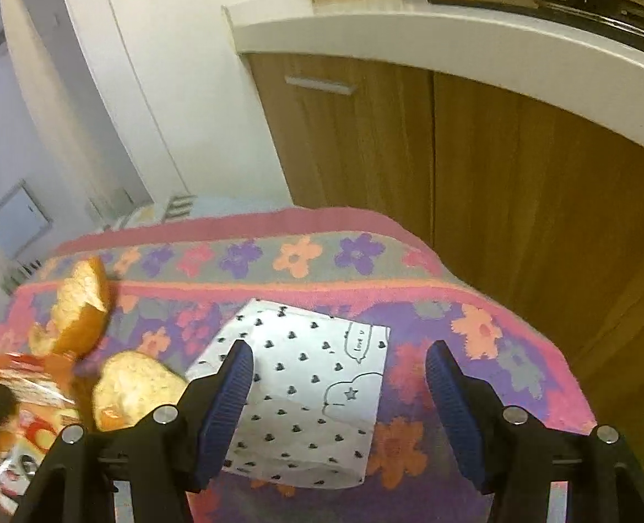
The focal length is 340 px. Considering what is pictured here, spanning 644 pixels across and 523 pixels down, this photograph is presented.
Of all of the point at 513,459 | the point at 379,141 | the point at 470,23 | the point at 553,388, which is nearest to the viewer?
the point at 513,459

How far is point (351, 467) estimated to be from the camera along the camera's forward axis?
11.4 centimetres

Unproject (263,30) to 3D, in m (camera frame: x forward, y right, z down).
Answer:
(0.401, -0.089, -0.332)

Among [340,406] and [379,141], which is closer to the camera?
[340,406]

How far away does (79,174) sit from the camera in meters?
0.688

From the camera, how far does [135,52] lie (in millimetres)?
394

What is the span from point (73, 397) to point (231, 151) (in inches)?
21.38

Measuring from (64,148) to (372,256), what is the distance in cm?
85.4

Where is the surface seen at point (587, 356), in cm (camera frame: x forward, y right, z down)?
(26.8, 28.0, 10.1)

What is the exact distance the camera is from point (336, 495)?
4.24 inches

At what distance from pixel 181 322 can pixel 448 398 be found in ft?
0.507

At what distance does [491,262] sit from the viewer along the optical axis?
1.108 feet

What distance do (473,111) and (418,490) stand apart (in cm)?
27.2

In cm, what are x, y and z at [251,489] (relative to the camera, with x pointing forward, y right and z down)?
(11.5, -3.1, 9.4)

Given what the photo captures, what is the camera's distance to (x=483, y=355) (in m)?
0.131

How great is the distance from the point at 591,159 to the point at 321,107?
13.74 inches

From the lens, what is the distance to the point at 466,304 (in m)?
0.153

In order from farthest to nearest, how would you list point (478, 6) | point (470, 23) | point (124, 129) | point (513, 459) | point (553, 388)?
1. point (124, 129)
2. point (478, 6)
3. point (470, 23)
4. point (553, 388)
5. point (513, 459)

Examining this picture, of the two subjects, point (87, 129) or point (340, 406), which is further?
point (87, 129)

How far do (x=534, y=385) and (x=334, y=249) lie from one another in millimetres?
129

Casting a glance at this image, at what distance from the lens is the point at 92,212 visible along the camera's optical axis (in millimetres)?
763

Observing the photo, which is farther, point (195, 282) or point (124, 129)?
point (124, 129)

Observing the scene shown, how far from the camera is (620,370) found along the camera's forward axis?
0.229m
